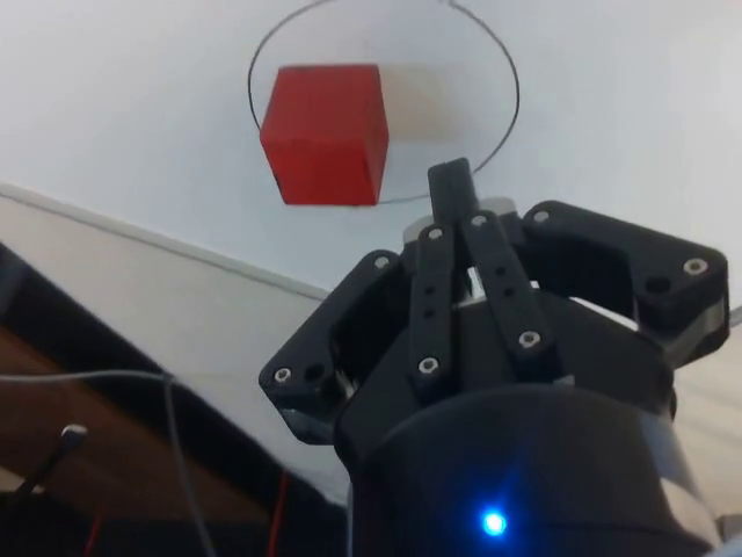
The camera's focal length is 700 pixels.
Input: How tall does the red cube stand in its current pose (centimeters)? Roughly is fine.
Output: Roughly 6 centimeters.
